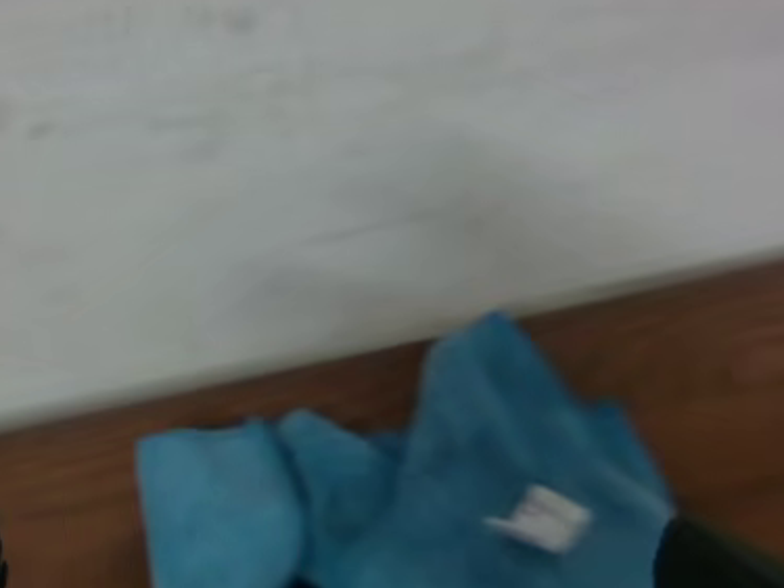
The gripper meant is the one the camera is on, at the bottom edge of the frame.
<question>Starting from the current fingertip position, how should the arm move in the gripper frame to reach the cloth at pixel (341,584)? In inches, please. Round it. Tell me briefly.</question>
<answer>Roughly 0in to the right, 4in down and 4in forward.</answer>
